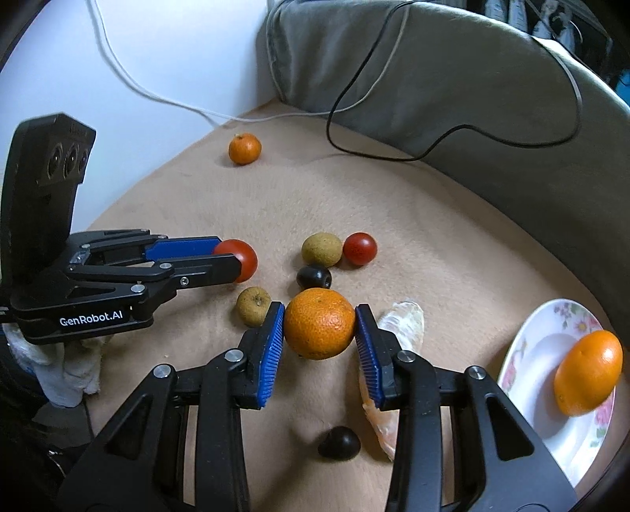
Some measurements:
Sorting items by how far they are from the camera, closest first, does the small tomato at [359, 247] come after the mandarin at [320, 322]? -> yes
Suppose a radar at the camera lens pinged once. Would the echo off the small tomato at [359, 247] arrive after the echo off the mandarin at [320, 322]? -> yes
